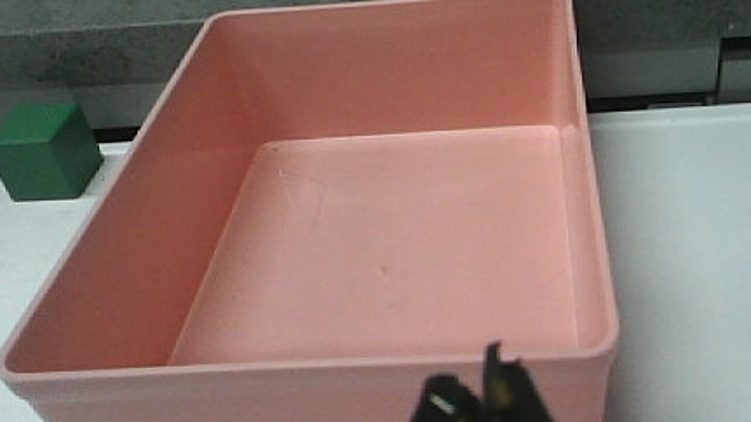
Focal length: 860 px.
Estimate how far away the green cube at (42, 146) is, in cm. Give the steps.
Actual span ≈ 6.4 cm
Edges: (41, 106), (45, 198)
Apparent span = √((45 - 41)² + (198 - 106)²) = 92 px
Depth = focal length · actual span / apparent span = 860 · 6.4 / 92 = 59.8 cm
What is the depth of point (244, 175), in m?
0.589
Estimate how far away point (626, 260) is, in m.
0.496
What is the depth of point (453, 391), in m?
0.106
